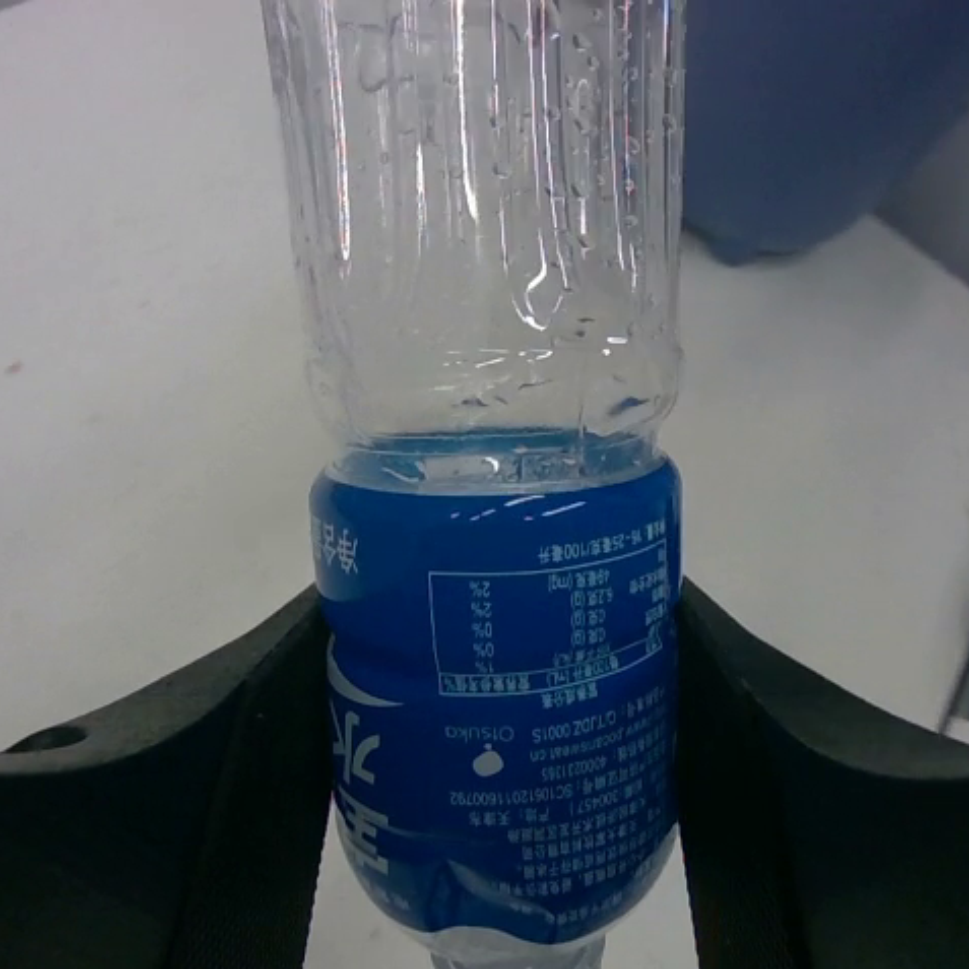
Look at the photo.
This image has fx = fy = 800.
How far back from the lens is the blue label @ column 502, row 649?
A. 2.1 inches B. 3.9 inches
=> B
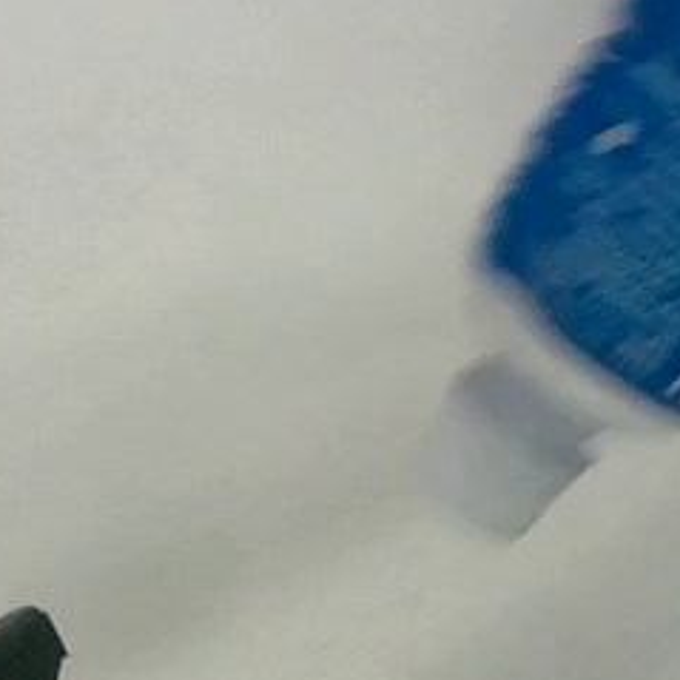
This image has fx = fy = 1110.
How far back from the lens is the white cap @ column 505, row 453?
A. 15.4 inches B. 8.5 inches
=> B
